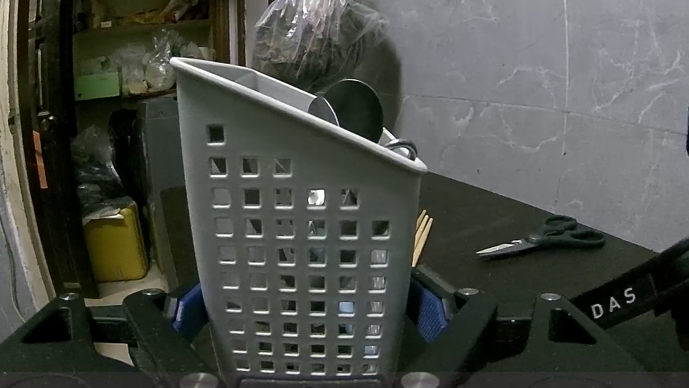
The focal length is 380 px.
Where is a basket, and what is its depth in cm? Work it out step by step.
Pixel: (304, 212)
Edges: (190, 217), (415, 217)
Span in the image = 415 - 190 = 225 px
Physical span ≈ 6.4 cm
Depth = focal length * physical span / span in the image = 380 * 6.4 / 225 = 10.8 cm
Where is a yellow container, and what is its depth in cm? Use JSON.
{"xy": [114, 239], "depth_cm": 155.9}
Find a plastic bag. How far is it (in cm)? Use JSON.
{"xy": [324, 20], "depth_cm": 59.4}
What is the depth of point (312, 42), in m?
0.606
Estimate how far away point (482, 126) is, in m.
0.566
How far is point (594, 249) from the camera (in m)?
0.338
